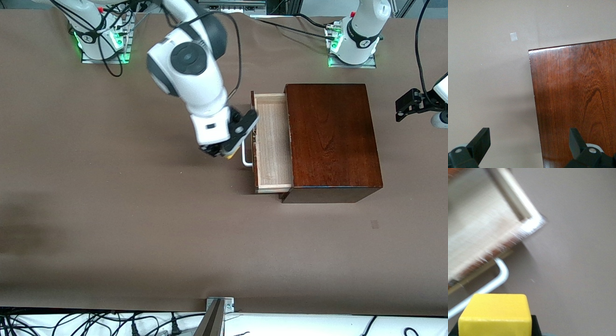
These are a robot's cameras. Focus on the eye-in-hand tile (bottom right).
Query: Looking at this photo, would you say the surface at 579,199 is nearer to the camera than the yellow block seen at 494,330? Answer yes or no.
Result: No
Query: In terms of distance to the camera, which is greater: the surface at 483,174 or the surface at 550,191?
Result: surface at 550,191
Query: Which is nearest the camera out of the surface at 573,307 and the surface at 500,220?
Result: surface at 500,220
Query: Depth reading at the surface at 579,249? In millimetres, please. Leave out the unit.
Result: 423
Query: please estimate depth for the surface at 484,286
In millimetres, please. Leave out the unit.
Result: 397
